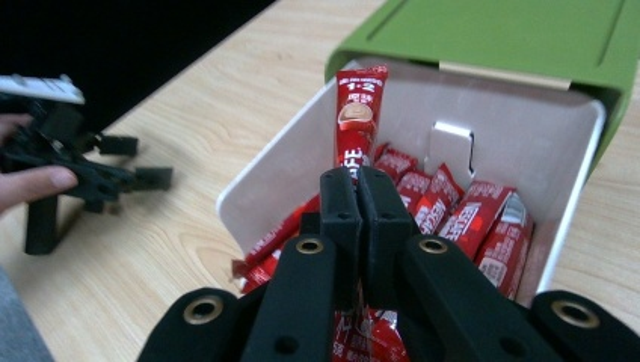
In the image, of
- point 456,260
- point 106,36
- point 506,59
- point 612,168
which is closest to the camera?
point 456,260

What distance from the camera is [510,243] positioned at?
16.4cm

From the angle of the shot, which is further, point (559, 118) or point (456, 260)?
point (559, 118)

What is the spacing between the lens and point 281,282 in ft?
0.199

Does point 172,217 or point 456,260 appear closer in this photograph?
point 456,260

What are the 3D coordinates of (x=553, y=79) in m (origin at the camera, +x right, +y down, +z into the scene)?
(0.101, -0.044, 0.140)

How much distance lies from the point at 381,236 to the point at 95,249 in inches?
13.16

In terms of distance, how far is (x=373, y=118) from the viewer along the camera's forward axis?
0.473 ft

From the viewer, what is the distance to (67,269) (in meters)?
0.306

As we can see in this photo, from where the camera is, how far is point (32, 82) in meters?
0.266

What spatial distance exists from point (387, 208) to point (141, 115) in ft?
1.563

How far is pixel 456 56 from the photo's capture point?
6.51 inches

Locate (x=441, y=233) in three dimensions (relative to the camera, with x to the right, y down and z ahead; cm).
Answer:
(6.6, 2.8, 17.7)

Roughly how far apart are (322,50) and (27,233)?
390 mm

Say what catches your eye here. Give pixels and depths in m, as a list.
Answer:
- box (520, 122): 0.175 m

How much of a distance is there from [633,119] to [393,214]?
314mm

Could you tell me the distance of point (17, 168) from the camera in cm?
26.2

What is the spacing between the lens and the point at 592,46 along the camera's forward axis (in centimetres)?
15.1
